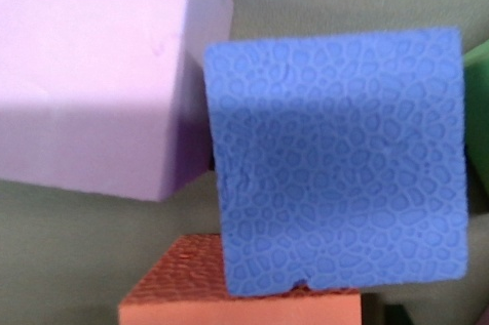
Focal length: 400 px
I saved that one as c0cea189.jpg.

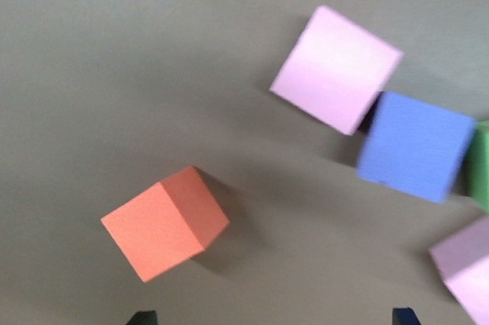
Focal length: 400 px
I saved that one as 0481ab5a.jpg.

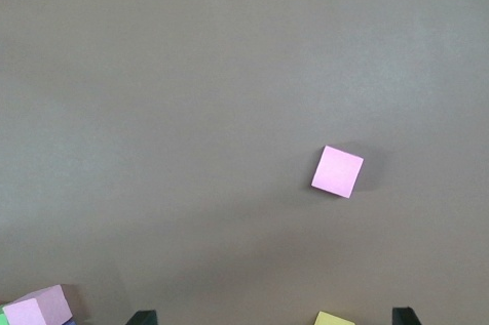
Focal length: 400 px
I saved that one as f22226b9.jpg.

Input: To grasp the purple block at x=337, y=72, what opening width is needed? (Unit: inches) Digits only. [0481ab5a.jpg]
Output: 2.4
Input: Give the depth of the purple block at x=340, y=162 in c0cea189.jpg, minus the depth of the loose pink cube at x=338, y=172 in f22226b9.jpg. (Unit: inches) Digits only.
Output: -19.5
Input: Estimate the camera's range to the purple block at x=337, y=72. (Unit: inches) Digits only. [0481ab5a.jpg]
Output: 10.0
